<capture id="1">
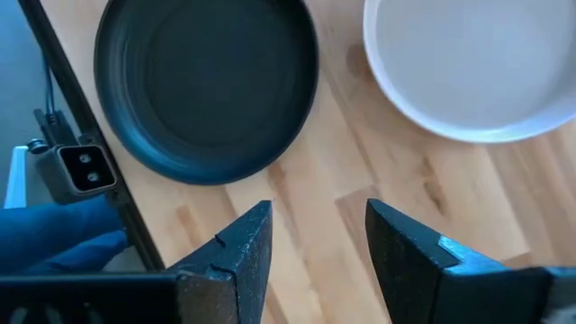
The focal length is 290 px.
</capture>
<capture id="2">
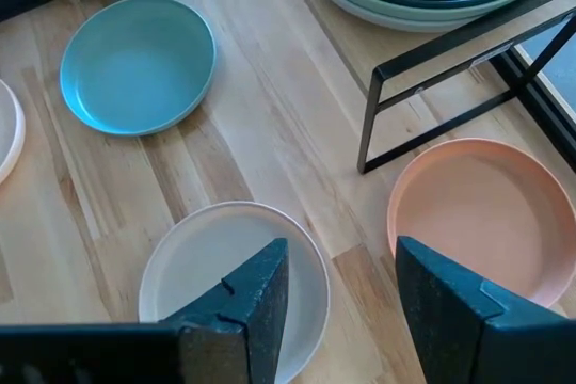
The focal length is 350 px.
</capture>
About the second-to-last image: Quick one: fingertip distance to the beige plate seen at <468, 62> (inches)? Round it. ~8 in
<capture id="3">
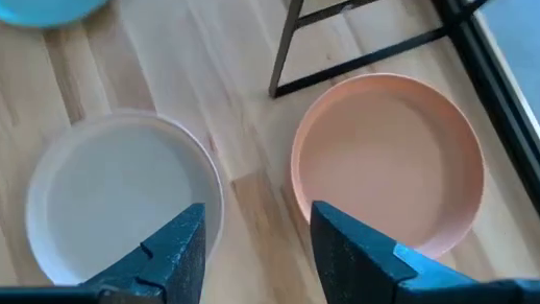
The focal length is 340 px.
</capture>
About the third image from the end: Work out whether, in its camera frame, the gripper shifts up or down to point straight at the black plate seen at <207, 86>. up
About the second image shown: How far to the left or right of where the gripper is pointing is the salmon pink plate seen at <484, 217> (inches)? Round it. right by 7 in
